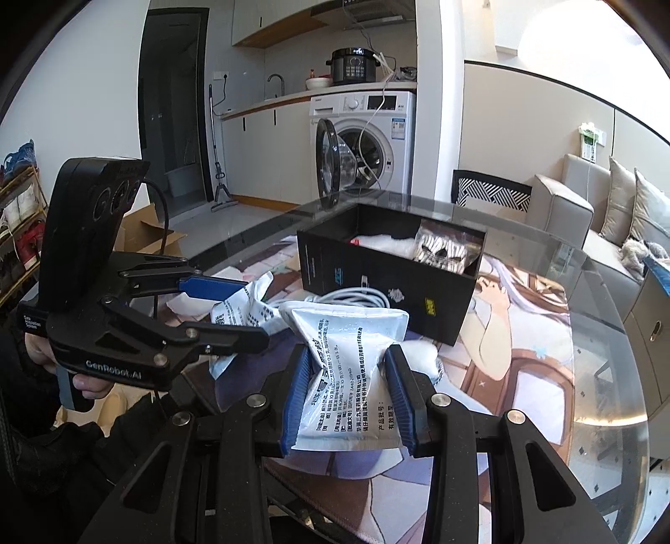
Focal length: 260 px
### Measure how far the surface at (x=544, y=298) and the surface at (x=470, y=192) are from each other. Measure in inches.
57.2

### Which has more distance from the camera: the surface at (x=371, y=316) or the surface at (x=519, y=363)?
surface at (x=519, y=363)

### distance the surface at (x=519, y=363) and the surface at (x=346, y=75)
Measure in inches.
60.5

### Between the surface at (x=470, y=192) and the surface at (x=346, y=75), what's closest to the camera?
surface at (x=346, y=75)

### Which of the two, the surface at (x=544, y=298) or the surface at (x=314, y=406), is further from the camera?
surface at (x=544, y=298)

